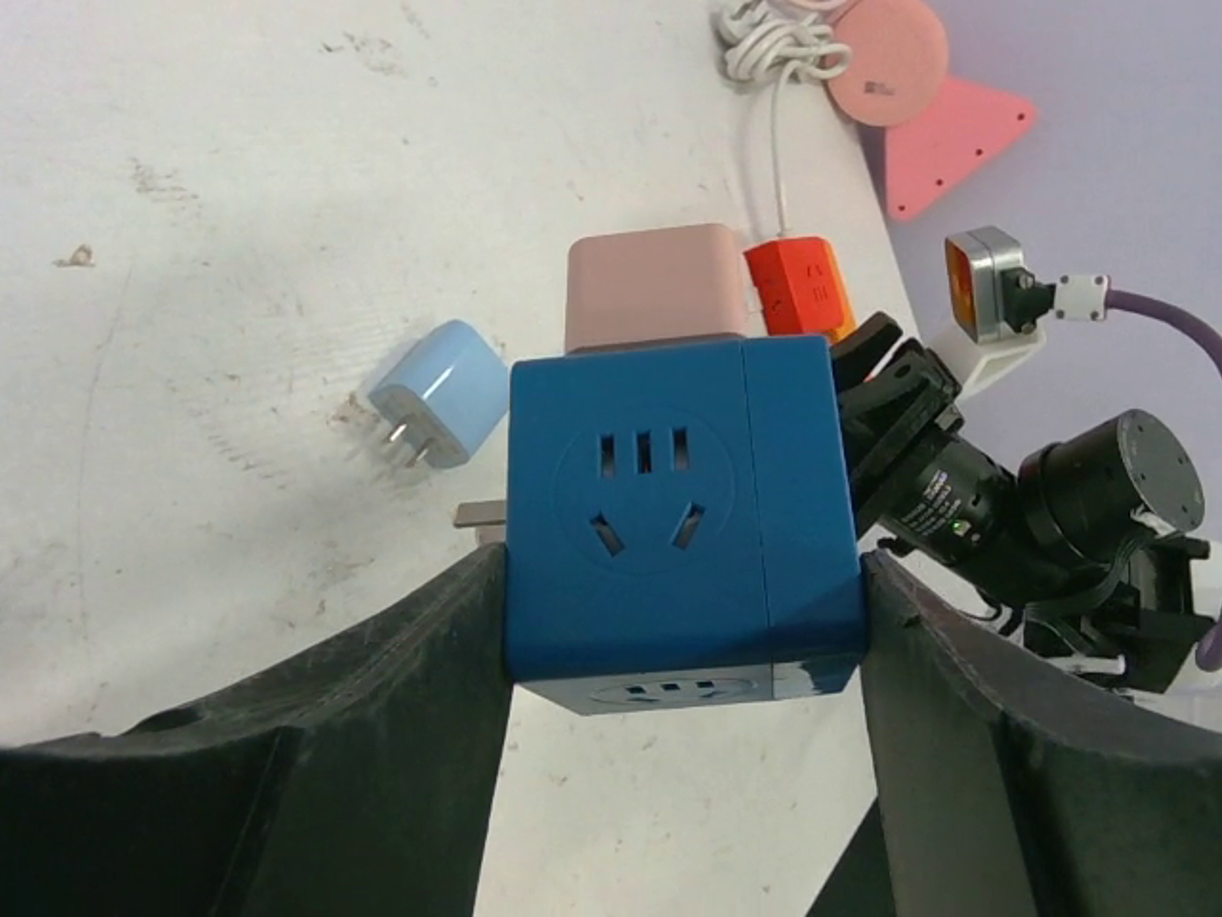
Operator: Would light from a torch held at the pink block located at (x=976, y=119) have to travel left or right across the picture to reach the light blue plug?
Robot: left
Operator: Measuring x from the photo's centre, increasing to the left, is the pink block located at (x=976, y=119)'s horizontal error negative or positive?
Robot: negative
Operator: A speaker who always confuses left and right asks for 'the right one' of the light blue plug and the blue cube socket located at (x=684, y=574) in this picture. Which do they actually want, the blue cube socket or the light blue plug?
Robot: the light blue plug
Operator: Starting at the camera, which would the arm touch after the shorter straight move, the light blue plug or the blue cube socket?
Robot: the blue cube socket
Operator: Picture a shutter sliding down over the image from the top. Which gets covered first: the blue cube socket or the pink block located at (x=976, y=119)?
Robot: the pink block
